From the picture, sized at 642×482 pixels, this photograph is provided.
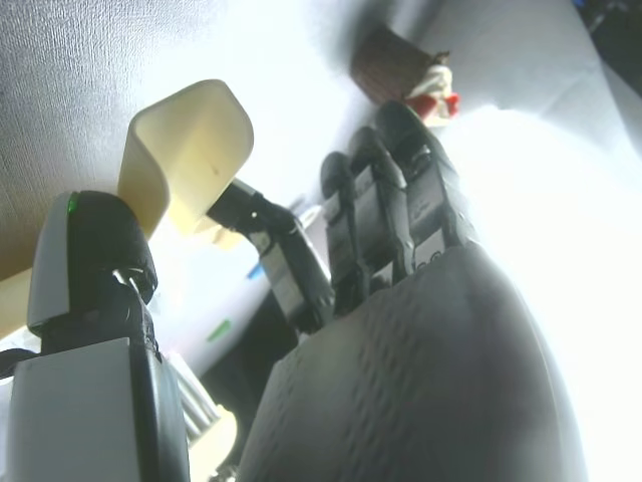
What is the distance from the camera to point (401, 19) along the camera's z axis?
251mm

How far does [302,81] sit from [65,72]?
13.8cm

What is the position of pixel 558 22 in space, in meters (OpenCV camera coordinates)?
(0.159, -0.173, 0.239)

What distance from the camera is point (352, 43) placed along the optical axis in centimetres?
22.6

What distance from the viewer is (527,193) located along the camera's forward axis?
1.051ft

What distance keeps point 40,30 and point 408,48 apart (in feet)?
0.688

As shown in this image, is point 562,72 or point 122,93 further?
point 562,72

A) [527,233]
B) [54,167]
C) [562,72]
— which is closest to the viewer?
[54,167]

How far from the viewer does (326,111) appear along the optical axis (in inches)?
10.61

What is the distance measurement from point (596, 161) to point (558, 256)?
0.110m

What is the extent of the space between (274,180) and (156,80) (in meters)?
0.160

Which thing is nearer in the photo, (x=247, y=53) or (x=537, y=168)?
(x=247, y=53)

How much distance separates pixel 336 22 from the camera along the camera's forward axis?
196 mm

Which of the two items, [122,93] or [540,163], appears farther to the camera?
[540,163]

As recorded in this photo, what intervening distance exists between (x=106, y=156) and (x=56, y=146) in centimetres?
2.1

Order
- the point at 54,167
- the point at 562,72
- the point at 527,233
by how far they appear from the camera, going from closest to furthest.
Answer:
the point at 54,167 → the point at 562,72 → the point at 527,233

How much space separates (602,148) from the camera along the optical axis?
25.9 cm

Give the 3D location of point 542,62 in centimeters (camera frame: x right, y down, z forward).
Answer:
(15.6, -15.2, 25.6)

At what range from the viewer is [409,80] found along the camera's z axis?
8.88 inches

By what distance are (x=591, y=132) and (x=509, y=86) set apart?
7.4cm

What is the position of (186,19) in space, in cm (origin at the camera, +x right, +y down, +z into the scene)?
(-5.9, -8.9, 12.3)

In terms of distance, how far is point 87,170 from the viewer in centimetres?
13.7

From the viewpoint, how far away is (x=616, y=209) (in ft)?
0.910
